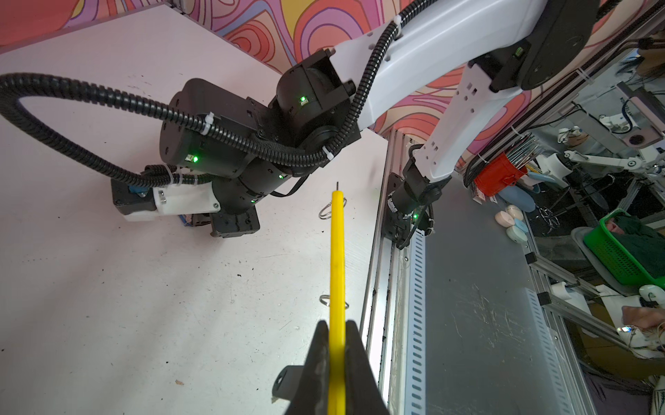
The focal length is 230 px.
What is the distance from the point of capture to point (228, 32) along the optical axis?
2.299 feet

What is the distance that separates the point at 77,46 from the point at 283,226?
509mm

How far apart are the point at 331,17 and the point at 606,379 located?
112.5 cm

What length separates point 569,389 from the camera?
50.7cm

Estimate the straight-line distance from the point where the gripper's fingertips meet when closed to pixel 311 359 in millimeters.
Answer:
24

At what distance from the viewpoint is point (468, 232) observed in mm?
646

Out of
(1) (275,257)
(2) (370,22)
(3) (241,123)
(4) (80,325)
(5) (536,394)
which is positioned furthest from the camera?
(2) (370,22)

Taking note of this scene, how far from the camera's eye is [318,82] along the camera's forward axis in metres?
0.212

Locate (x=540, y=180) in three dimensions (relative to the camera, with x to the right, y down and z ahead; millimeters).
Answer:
(685, -74, 770)

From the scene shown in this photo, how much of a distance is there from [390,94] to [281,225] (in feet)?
0.935

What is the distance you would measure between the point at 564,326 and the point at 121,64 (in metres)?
1.184

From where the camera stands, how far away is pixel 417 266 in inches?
19.94

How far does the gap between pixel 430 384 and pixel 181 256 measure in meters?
0.438

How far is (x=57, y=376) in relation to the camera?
0.775ft

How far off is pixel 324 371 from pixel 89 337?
34.3 cm

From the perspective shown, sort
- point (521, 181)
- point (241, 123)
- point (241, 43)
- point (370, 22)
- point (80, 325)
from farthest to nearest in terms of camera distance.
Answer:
point (521, 181) > point (241, 43) > point (370, 22) > point (80, 325) > point (241, 123)

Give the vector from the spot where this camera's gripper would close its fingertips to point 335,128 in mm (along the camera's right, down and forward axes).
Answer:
(2, -117, 123)

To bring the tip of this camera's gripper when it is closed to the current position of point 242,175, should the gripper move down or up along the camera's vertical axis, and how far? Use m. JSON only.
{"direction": "up", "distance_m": 0.079}

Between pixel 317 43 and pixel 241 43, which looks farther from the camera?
pixel 241 43

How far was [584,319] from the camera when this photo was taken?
63.6 cm

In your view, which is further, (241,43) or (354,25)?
(241,43)

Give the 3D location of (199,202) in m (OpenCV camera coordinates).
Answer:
(-0.155, -0.001, 0.268)

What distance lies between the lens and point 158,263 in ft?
1.049

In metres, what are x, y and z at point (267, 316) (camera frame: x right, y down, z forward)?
(-0.099, 0.155, 0.342)

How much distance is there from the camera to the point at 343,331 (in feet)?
0.260

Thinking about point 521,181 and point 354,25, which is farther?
point 521,181

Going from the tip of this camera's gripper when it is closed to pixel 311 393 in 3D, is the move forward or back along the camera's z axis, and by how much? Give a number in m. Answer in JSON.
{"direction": "back", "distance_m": 0.033}
